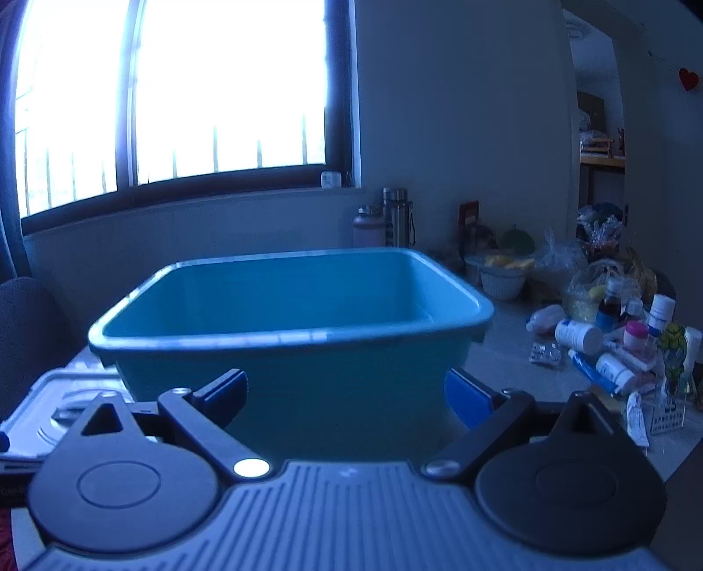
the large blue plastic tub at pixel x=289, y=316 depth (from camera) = 398 millimetres
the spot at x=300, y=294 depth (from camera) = 394 millimetres
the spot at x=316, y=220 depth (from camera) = 860 millimetres
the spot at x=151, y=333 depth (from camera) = 280 millimetres
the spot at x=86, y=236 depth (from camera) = 738 millimetres
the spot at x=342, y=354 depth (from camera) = 205 millimetres
